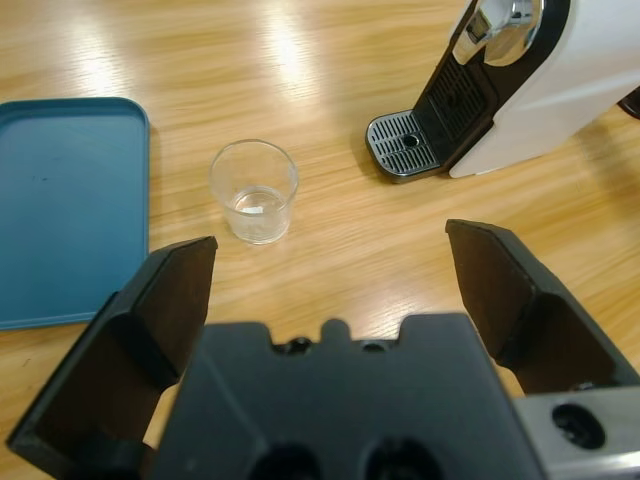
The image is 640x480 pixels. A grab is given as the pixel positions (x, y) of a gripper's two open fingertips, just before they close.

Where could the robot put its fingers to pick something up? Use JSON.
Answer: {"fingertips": [[202, 189], [303, 186]]}

